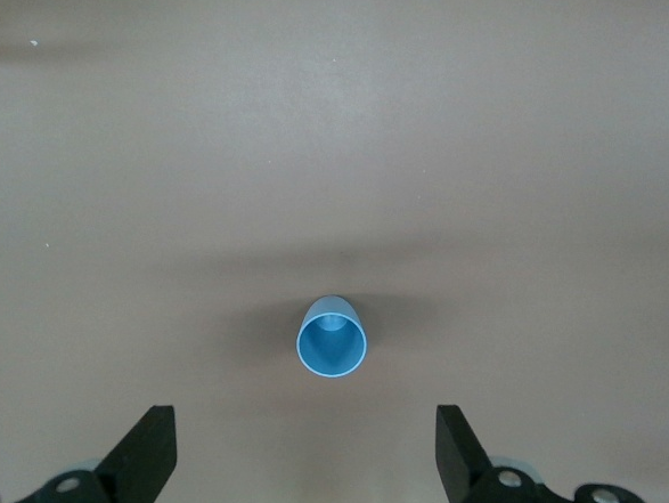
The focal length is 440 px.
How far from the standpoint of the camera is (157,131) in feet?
1.736

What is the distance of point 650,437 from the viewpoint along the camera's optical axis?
0.646 meters

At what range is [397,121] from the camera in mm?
532

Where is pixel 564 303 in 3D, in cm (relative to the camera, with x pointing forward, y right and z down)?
(59.3, 31.1, 7.1)

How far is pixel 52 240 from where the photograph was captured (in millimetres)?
560

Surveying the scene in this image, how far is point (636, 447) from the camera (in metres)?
0.650

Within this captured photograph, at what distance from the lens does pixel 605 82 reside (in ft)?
1.725

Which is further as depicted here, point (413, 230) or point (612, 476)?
point (612, 476)

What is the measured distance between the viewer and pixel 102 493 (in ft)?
0.339

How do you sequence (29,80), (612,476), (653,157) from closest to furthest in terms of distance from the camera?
(29,80) → (653,157) → (612,476)

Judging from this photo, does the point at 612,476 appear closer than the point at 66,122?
No

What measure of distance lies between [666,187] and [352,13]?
0.451 meters

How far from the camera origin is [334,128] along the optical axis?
53.2 cm

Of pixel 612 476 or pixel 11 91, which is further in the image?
pixel 612 476

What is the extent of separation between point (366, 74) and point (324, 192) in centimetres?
14.8

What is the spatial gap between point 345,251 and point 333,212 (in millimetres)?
53

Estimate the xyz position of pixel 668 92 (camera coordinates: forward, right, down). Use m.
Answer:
(0.531, 0.406, -0.193)

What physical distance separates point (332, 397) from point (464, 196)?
1.074 feet

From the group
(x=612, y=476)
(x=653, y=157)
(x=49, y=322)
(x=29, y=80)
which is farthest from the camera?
(x=612, y=476)

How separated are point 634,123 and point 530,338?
0.990 ft

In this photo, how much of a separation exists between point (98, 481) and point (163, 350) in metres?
0.527

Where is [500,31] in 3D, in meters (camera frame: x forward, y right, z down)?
(0.510, 0.194, -0.257)

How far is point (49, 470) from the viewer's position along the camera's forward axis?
2.087ft
